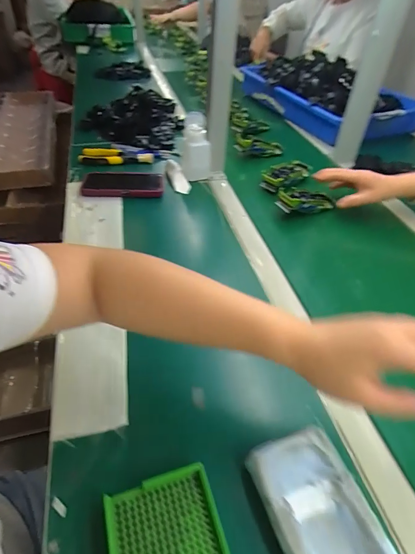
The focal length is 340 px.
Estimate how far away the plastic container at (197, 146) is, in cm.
77.8
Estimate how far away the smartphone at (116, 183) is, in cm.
73.1
